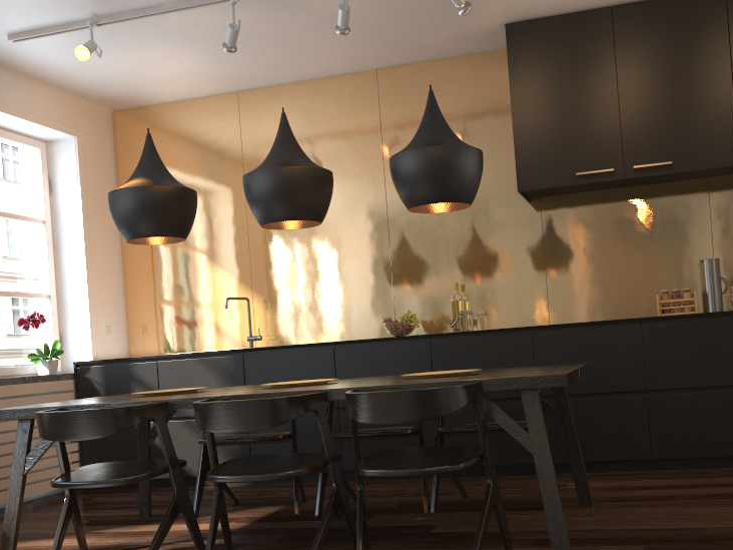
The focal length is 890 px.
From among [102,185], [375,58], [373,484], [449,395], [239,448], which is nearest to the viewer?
[449,395]

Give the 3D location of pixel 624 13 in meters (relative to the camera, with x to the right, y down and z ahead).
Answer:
(1.55, -1.57, 5.37)

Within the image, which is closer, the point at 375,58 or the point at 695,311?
the point at 695,311

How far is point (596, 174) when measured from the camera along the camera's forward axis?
5362 mm

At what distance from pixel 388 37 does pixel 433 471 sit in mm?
3496

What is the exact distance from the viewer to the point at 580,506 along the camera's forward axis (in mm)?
4088

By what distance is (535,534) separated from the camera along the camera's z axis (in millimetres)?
3580

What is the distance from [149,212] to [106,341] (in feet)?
8.99

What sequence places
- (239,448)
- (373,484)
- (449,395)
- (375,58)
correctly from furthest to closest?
(375,58) > (239,448) > (373,484) > (449,395)

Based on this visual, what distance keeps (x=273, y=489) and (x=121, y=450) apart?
1223 mm

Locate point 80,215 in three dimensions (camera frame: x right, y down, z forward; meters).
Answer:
(-2.03, -0.41, 6.49)

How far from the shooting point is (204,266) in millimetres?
6690

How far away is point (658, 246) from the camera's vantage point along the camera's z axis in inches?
223

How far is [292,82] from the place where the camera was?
21.5ft

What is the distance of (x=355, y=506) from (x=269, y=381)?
1350 millimetres

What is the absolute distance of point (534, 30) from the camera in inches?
218

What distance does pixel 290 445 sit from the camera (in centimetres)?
564

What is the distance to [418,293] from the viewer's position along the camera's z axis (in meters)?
6.16

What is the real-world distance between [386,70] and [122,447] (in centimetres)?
316

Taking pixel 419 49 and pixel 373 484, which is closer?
pixel 373 484

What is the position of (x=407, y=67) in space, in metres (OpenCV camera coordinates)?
(0.29, -1.44, 6.28)

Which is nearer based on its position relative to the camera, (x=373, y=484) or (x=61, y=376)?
(x=373, y=484)

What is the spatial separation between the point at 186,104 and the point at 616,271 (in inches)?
134
